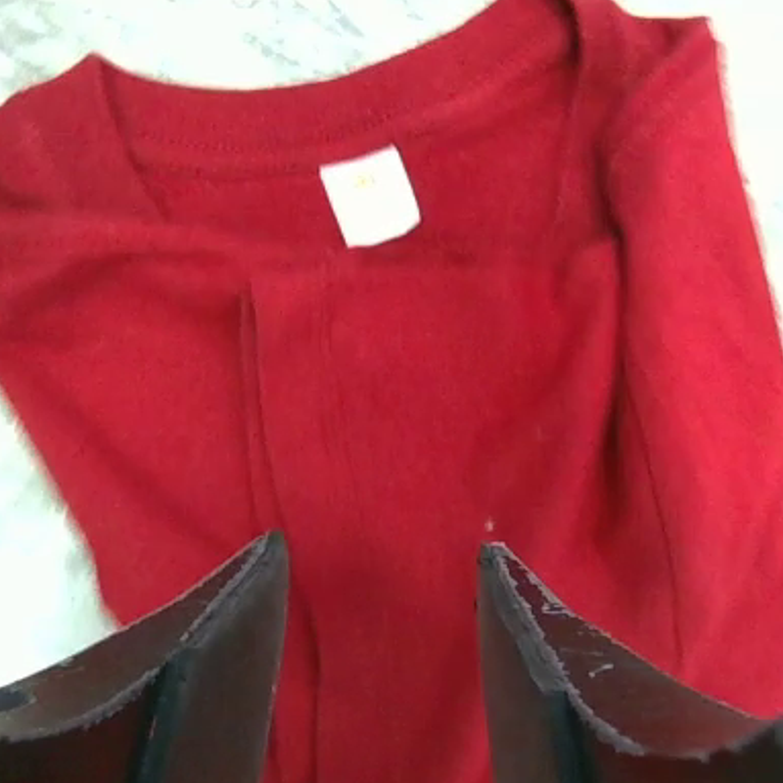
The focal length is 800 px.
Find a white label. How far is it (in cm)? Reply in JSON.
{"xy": [371, 197], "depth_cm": 25.5}
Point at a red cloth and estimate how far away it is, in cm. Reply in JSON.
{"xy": [544, 375], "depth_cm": 26.2}
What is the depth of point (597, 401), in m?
0.257
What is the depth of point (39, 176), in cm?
21.8
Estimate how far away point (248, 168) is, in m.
0.242
